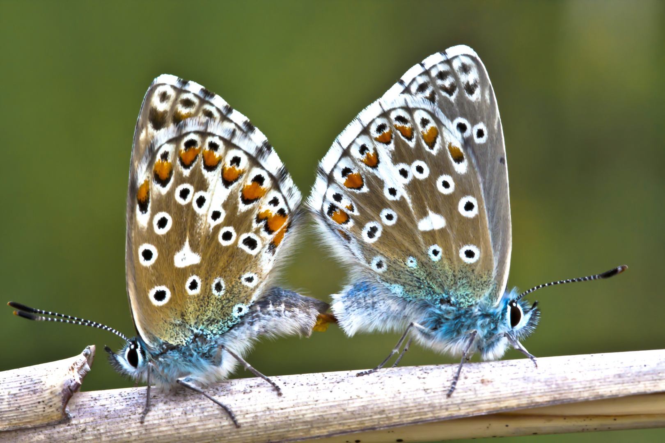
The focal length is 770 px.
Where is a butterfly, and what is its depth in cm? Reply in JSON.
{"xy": [201, 242], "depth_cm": 4.8}
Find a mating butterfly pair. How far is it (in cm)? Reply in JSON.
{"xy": [358, 204], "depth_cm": 5.2}
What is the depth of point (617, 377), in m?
0.044
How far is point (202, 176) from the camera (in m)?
0.048
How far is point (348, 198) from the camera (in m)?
0.052
